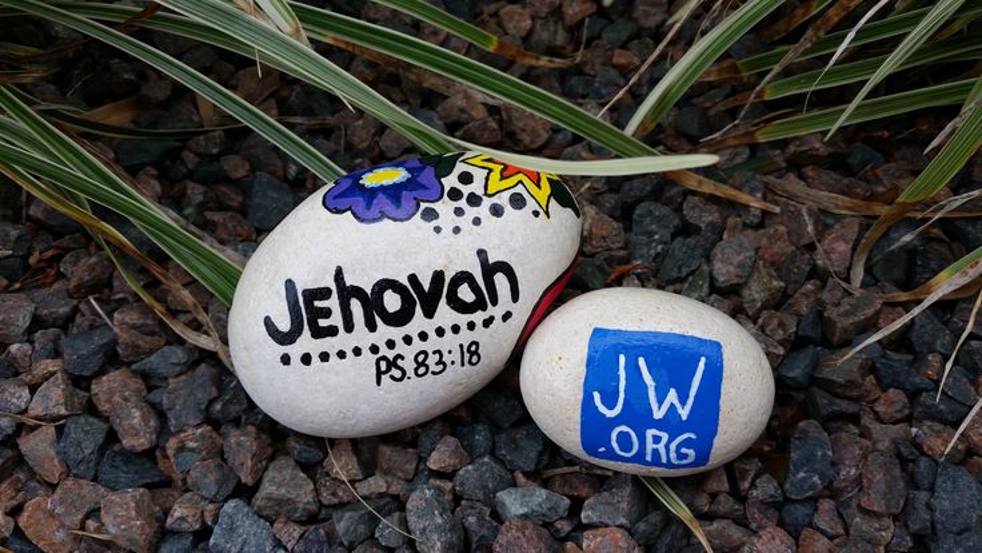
How far back from the lens is the reddish gravel stone seen at (127, 409)?
(a) 0.73 metres
(b) 0.45 metres
(b) 0.45 metres
Find the distance between the gray gravel stone seen at (531, 504) and the camera.
(a) 0.42 metres
(b) 0.26 metres
(c) 0.10 metres
(d) 0.16 metres
(a) 0.42 metres
What depth does the camera see the small white painted rock seen at (399, 291) at?
(a) 0.27 metres
(b) 0.97 metres
(c) 0.64 metres
(d) 0.42 metres
(d) 0.42 metres
camera distance: point (559, 2) less than the yellow starburst shape seen at (514, 179)?
(a) Yes
(b) No
(b) No
How far do you reckon the reddish gravel stone seen at (127, 409) is from point (559, 2)?
(a) 0.11 metres
(b) 0.06 metres
(c) 0.20 metres
(c) 0.20 metres
